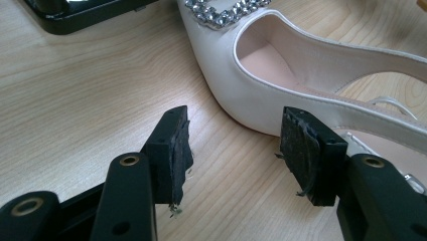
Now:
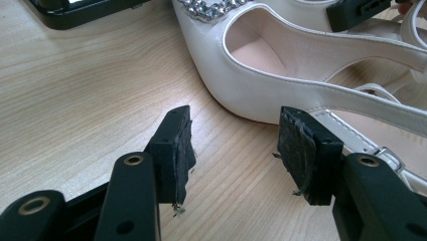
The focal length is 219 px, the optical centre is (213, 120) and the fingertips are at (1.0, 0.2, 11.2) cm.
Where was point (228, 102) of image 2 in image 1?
[236, 113]
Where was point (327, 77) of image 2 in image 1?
[339, 89]
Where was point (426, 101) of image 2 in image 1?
out of view
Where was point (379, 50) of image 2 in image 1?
[397, 64]
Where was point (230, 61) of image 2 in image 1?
[240, 71]
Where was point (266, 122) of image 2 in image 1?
[275, 135]
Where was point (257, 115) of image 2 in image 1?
[267, 129]
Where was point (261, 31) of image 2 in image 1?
[270, 37]
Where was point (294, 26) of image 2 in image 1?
[307, 34]
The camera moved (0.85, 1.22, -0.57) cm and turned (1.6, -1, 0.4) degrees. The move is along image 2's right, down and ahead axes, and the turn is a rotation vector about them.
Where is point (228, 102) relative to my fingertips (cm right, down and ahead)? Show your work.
In image 1: (236, 113)
Lens distortion: small
Without the rotation = (236, 113) rotated by (-1.6, 1, -0.4) degrees = (240, 119)
Shift in y = 119 - 102 = 17 px
Pixels from centre = 119 - 120 = -1 px
Depth = (focal length · move down - pixels from centre · move ahead) / shift = (219 · 1.22 - (-1) · (-0.57)) / 17 = (267.18 - 0.57) / 17 = 266.61 / 17 = 15.7 cm
Right of the camera = (x - centre x) · depth / focal length = (228 - 213) · 15.7 / 219 = 1.1 cm
Down from the camera = (y - centre y) · depth / focal length = (102 - 120) · 15.7 / 219 = -1.3 cm
Offset = (right, down, depth) - fingertips = (1.1, -1.3, 15.7) - (1.0, 0.2, 11.2) = (0.1, -1.5, 4.5) cm
Between the fingers? no
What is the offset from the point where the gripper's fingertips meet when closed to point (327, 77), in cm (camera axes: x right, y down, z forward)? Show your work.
In image 1: (339, 89)
Lens distortion: small
Without the rotation = (339, 89) rotated by (-1.6, 1, -0.4) degrees = (343, 94)
Shift in y = 94 - 77 = 17 px
Pixels from centre = 94 - 120 = -26 px
Depth = (focal length · move down - pixels from centre · move ahead) / shift = (219 · 1.22 - (-26) · (-0.57)) / 17 = (267.18 - 14.82) / 17 = 252.36 / 17 = 14.8 cm
Right of the camera = (x - centre x) · depth / focal length = (327 - 213) · 14.8 / 219 = 7.7 cm
Down from the camera = (y - centre y) · depth / focal length = (77 - 120) · 14.8 / 219 = -2.9 cm
Offset = (right, down, depth) - fingertips = (7.7, -2.9, 14.8) - (1.0, 0.2, 11.2) = (6.7, -3.1, 3.6) cm
Between the fingers? no
